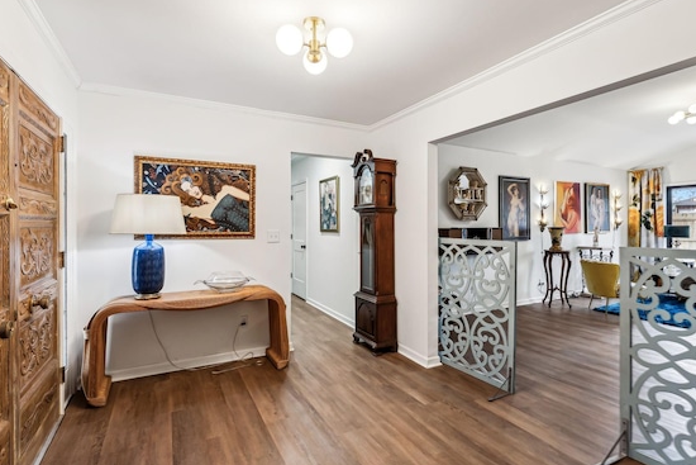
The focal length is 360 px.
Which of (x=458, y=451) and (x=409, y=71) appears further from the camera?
(x=409, y=71)

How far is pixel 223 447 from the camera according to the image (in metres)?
2.04

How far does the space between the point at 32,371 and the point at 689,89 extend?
6001 mm

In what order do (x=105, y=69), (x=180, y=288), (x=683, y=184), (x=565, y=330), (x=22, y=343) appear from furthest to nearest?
(x=683, y=184)
(x=565, y=330)
(x=180, y=288)
(x=105, y=69)
(x=22, y=343)

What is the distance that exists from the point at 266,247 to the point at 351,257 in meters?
1.33

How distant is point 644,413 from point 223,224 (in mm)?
3251

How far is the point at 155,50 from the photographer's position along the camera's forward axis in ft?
7.59

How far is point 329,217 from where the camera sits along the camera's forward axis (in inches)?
198

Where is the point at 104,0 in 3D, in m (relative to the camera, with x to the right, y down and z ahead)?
(-1.23, -1.17, 1.82)

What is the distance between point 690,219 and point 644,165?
4.05ft

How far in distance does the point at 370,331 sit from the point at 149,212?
7.51 feet

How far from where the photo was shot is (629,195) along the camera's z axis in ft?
23.1

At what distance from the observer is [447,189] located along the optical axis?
16.2ft

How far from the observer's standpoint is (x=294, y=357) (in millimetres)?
3429

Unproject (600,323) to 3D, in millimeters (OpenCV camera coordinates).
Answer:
(3260, 1177, 4611)

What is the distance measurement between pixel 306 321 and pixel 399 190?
2188mm

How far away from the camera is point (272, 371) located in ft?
10.2

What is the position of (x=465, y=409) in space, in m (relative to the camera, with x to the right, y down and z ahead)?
(0.81, 1.23, 2.46)

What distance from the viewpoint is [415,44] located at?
7.40ft

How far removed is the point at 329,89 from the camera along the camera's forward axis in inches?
115

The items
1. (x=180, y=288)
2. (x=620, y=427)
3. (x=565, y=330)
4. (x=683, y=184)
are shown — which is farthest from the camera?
(x=683, y=184)

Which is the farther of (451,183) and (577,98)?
(451,183)

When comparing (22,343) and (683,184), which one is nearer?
(22,343)
